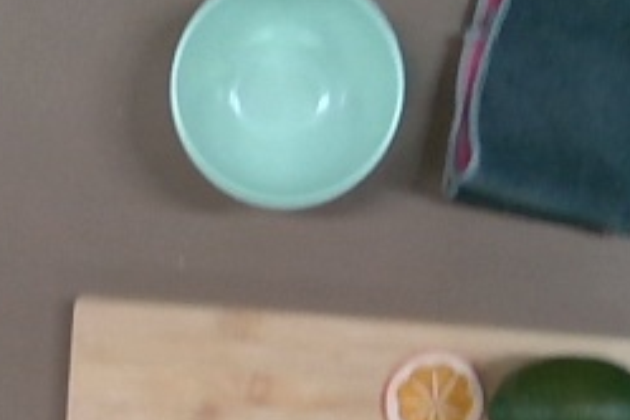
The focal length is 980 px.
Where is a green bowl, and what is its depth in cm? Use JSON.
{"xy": [284, 87], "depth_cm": 54.0}
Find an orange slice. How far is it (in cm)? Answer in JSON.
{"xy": [436, 401], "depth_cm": 56.0}
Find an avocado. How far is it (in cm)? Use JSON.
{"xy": [573, 411], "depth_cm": 50.6}
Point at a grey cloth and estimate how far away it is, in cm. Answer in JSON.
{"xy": [573, 92], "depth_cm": 53.4}
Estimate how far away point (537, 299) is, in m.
0.570
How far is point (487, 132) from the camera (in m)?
0.527
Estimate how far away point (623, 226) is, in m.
0.542
